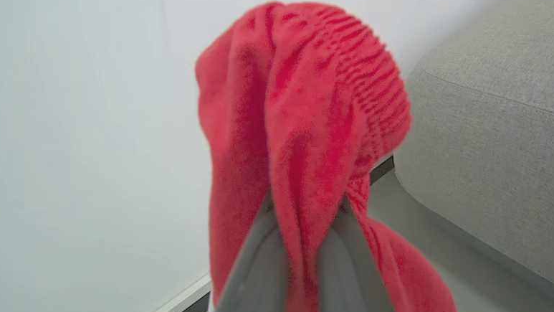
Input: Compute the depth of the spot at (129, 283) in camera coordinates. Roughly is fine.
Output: Roughly 21 inches.
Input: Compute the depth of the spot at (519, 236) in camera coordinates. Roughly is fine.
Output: Roughly 16 inches.
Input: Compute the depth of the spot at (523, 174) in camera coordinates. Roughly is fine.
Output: Roughly 14 inches.
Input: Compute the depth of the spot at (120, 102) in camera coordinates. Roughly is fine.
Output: Roughly 16 inches.
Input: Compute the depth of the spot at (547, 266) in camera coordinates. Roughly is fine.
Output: Roughly 15 inches.
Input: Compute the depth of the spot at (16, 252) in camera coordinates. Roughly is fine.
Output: Roughly 17 inches.
